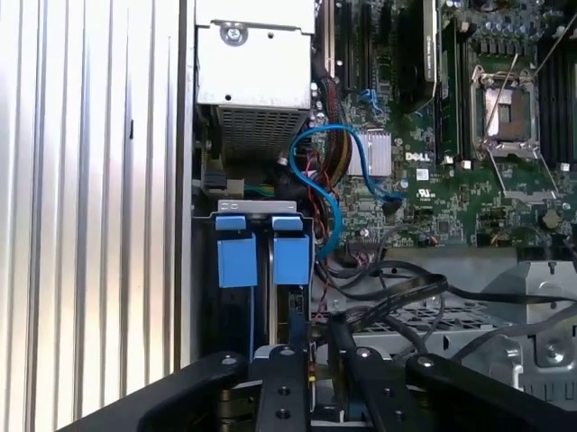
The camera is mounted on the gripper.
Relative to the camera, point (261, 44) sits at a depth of 19 centimetres.
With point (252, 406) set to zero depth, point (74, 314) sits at 22 centimetres.
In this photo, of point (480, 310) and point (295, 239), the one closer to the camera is point (295, 239).
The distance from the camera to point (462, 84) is 36 centimetres.
